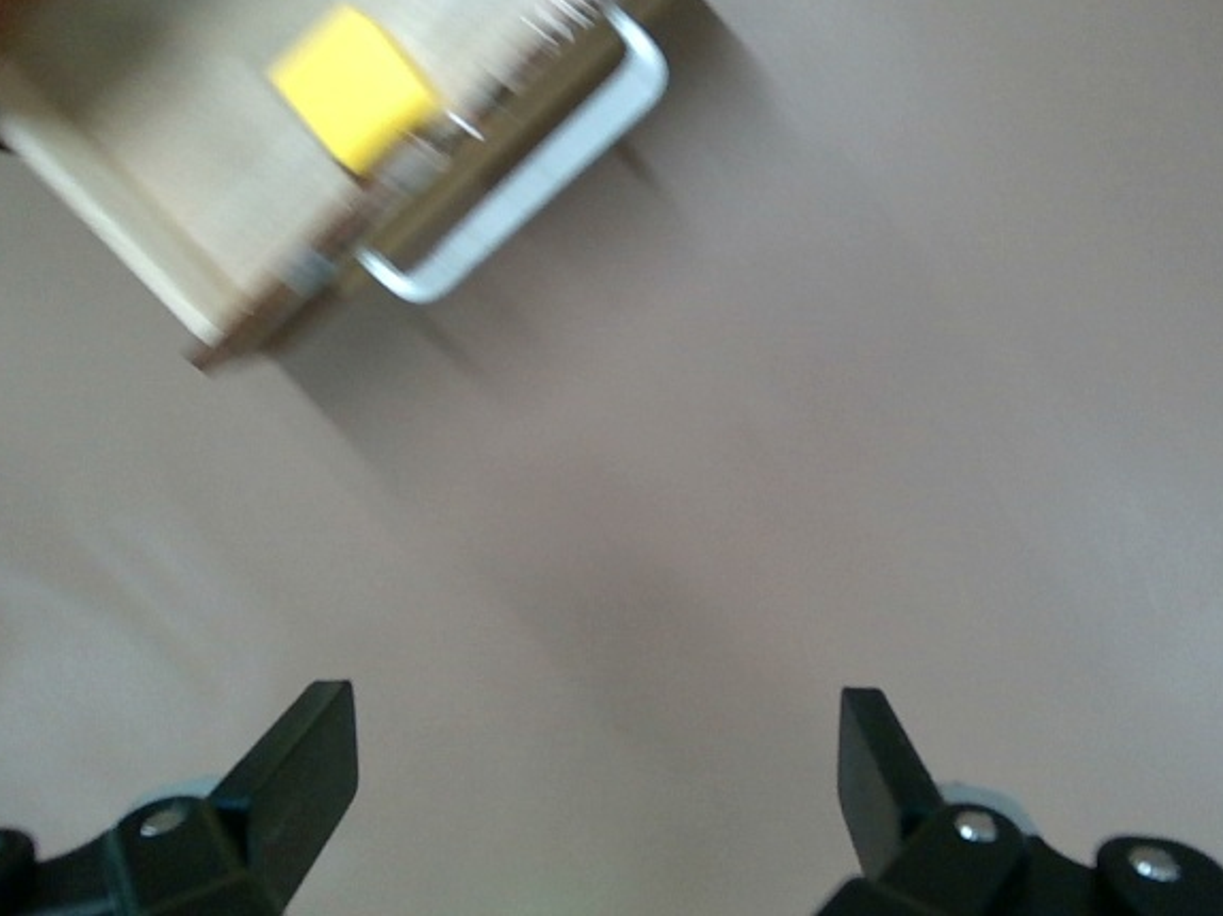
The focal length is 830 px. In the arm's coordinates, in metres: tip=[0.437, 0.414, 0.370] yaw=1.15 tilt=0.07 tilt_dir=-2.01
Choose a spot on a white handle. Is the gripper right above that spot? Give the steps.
White handle: pixel (638, 84)
Where the gripper would land: (676, 432)
Offset right in the picture: about -0.010 m
Offset up in the picture: about 0.181 m
Picture right, in the arm's axes = (cos(yaw), sin(yaw)) = (cos(1.15), sin(1.15)) = (0.408, 0.913)
Picture up, in the arm's axes = (-sin(yaw), cos(yaw)) = (-0.913, 0.408)
Move = offset right * picture right + offset up * picture up = -0.010 * (0.408, 0.913) + 0.181 * (-0.913, 0.408) = (-0.169, 0.065) m
Goal = tip + move = (0.437, 0.414) + (-0.169, 0.065) = (0.268, 0.479) m
Distance to move = sqrt((-0.169)^2 + 0.065^2) = 0.181 m
Lined up (within 0.02 m)? 0.181 >= 0.02, so no
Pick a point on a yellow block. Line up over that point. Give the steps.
Yellow block: pixel (348, 79)
Where the gripper would land: (676, 432)
Offset right in the picture: about -0.133 m
Offset up in the picture: about 0.179 m
Picture right, in the arm's axes = (cos(yaw), sin(yaw)) = (cos(1.15), sin(1.15)) = (0.408, 0.913)
Picture up, in the arm's axes = (-sin(yaw), cos(yaw)) = (-0.913, 0.408)
Move = offset right * picture right + offset up * picture up = -0.133 * (0.408, 0.913) + 0.179 * (-0.913, 0.408) = (-0.218, -0.048) m
Goal = tip + move = (0.437, 0.414) + (-0.218, -0.048) = (0.219, 0.366) m
Distance to move = sqrt((-0.218)^2 + (-0.048)^2) = 0.223 m
Lined up to begin with (within 0.02 m)? 0.223 >= 0.02, so no
